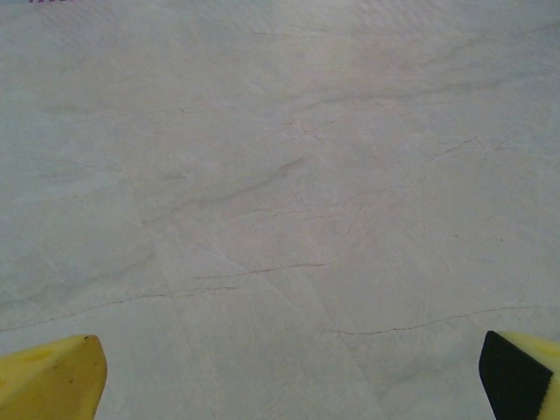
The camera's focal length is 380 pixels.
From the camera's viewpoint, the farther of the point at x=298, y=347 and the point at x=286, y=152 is the point at x=286, y=152.
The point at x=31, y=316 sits 172 mm from the camera.
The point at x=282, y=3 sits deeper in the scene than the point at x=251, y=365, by 199 mm.
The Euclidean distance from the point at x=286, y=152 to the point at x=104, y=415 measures 155 mm.
